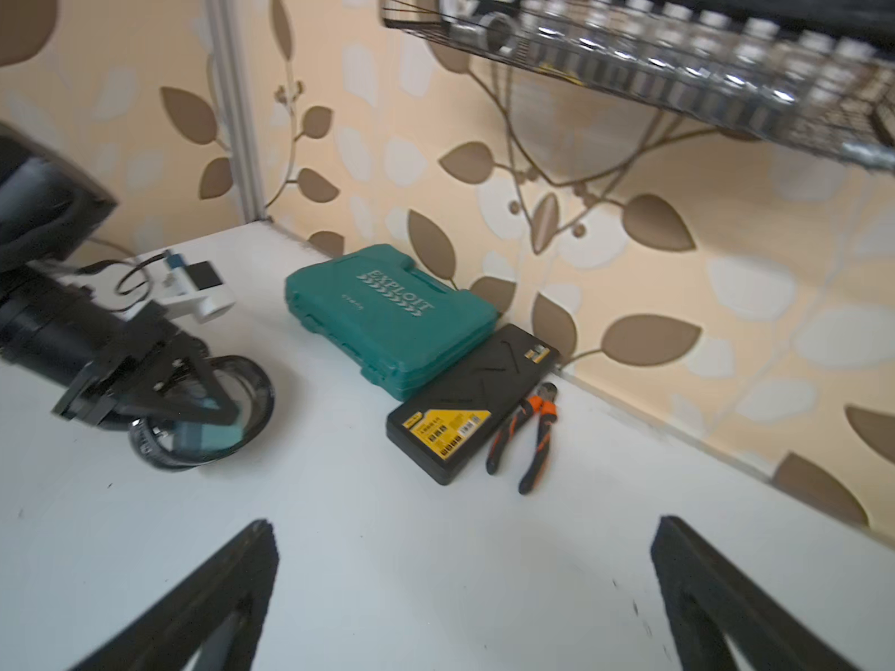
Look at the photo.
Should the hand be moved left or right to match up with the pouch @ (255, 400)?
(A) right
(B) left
B

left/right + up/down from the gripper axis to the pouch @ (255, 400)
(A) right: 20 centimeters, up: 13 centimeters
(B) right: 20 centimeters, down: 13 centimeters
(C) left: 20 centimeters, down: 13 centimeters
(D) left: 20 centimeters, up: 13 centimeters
C

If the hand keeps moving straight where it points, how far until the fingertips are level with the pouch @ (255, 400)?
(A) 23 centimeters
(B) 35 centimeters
A

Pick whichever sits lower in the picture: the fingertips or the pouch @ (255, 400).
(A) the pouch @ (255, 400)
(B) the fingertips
B

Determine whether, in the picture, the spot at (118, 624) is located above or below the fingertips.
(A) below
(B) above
A

